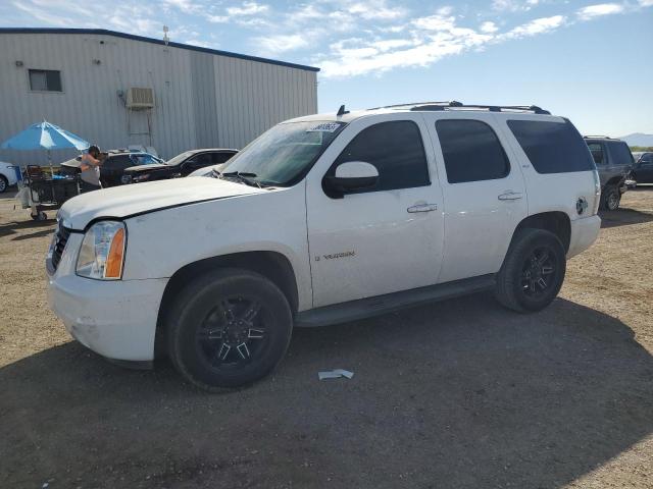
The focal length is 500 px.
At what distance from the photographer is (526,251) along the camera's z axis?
4766 mm

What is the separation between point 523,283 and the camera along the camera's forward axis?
4898 mm

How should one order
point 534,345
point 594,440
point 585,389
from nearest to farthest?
point 594,440, point 585,389, point 534,345

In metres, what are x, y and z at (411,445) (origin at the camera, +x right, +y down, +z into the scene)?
(0.48, 1.15, 2.83)

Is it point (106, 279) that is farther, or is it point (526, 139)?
point (526, 139)

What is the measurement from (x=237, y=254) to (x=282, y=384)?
99 centimetres

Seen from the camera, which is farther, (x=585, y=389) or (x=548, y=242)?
(x=548, y=242)

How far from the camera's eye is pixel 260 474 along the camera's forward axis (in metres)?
2.57

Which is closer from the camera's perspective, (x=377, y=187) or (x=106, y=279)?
(x=106, y=279)

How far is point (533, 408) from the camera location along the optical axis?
10.6 ft

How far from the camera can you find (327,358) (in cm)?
399

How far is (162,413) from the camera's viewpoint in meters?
3.18

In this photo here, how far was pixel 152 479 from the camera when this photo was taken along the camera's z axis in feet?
8.32

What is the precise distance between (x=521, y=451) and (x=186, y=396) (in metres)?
2.13

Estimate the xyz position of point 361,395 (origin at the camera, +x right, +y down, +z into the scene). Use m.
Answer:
(0.24, 1.03, 3.38)

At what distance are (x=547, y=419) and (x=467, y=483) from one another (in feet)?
2.93

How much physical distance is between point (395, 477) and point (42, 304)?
4.31 m

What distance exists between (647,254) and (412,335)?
5313mm

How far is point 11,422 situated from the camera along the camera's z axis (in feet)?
10.1

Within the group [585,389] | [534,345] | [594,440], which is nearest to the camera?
[594,440]

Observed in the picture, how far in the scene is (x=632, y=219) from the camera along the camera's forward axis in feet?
37.9

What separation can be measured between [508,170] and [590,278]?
2.60m

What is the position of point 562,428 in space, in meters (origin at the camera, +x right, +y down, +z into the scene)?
(1.43, 1.11, 3.00)
